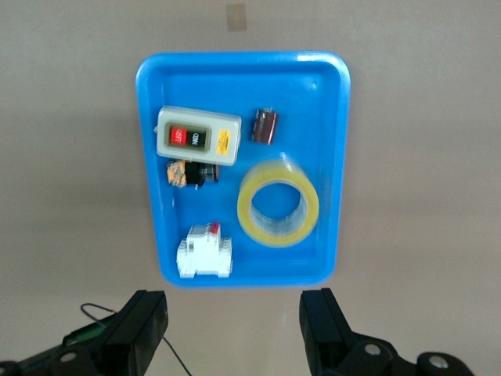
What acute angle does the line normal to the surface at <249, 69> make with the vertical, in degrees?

around 58 deg

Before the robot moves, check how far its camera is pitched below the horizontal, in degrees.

around 71 deg

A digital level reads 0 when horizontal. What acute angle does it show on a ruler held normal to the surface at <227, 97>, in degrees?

around 90 deg

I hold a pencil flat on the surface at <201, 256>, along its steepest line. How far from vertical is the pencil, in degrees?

around 87 deg

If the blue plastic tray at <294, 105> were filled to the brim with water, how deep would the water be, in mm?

around 29 mm

